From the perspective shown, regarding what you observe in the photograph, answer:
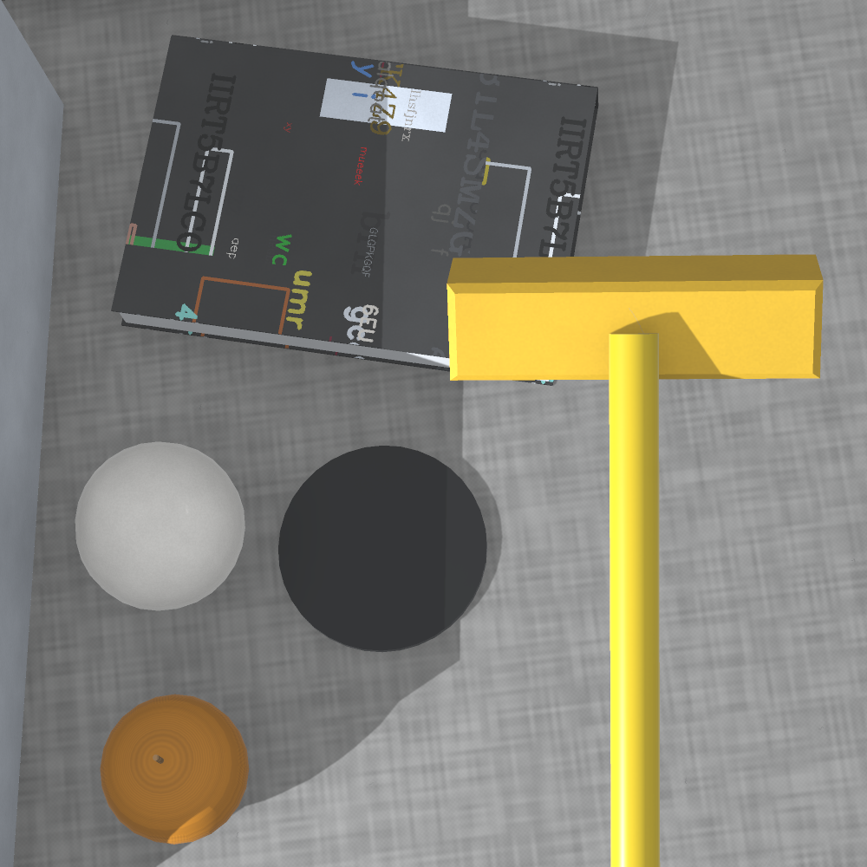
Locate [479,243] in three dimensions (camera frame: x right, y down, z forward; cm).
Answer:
(2.0, -8.6, 97.5)

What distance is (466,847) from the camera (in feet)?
3.04

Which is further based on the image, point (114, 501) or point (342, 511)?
point (342, 511)

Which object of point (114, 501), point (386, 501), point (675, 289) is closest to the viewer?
point (675, 289)

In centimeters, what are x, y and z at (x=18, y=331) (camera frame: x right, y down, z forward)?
(-18.2, -4.5, 95.3)

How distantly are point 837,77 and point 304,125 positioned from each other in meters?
0.25

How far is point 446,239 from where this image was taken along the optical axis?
38.44 inches

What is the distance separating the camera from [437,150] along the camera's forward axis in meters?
0.99

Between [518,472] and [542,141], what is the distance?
151mm

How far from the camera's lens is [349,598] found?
3.131ft

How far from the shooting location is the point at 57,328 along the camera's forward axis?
3.293 ft

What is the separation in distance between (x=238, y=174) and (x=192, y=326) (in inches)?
2.87

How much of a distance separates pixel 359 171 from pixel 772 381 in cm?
20.9

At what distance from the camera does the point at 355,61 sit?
1004mm

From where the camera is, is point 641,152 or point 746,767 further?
point 641,152

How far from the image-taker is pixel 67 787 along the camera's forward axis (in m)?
0.95

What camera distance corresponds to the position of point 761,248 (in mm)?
986
